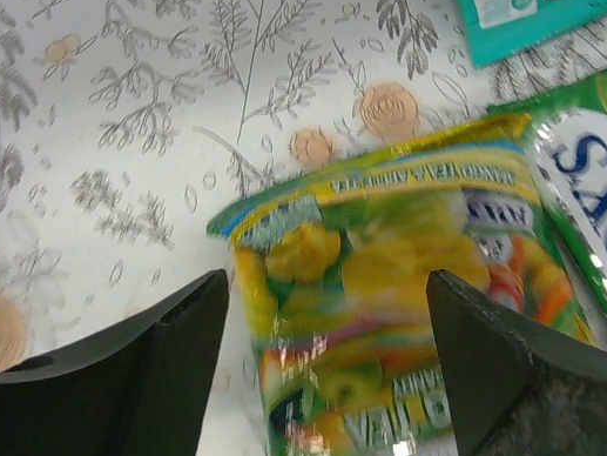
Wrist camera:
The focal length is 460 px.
point 433,312 z-depth (cm) = 14.6
point 234,320 distance to camera (cm) = 19.4
distance from camera to point 152,156 (cm) = 21.1
point 233,293 z-depth (cm) = 19.6
how much farther point 302,35 is than point 331,235 (cm) = 5.9
distance between point 417,245 and point 233,293 (cm) = 8.2
estimated depth of point 417,245 (cm) = 15.8
